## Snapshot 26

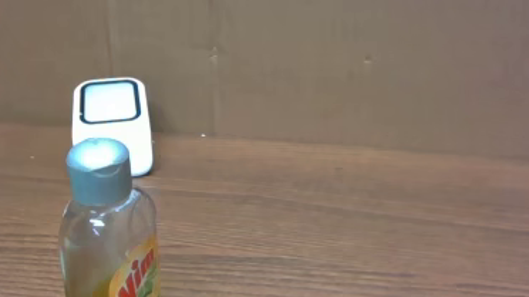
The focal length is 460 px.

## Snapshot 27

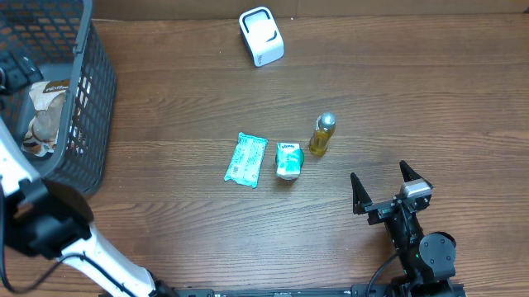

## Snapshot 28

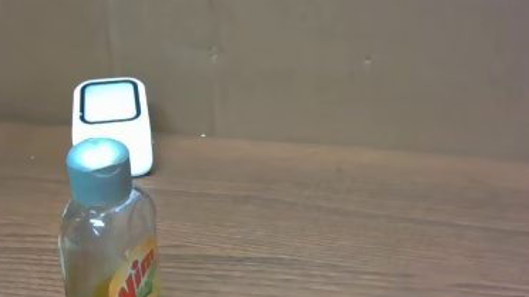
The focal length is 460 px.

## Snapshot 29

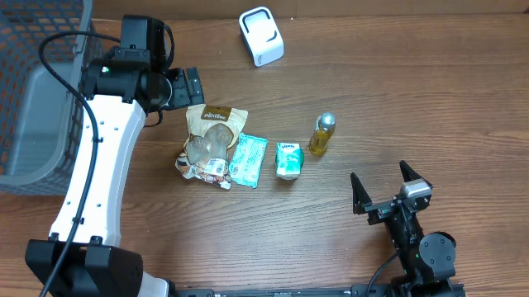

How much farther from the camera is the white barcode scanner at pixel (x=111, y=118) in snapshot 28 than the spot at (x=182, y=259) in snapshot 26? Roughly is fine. 13 cm.
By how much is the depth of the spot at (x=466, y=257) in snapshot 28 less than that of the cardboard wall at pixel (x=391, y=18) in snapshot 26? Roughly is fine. 14 cm.
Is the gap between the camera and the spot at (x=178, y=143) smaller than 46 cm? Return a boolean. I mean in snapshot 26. False
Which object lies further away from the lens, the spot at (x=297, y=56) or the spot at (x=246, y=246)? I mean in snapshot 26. The spot at (x=297, y=56).
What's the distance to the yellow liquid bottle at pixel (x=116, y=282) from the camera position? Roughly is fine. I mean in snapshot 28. 23 cm.
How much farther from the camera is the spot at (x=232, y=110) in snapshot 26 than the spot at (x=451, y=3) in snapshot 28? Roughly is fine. 9 cm.
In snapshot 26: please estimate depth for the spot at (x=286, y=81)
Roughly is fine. 61 cm.
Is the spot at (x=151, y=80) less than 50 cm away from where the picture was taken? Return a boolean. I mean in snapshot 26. False
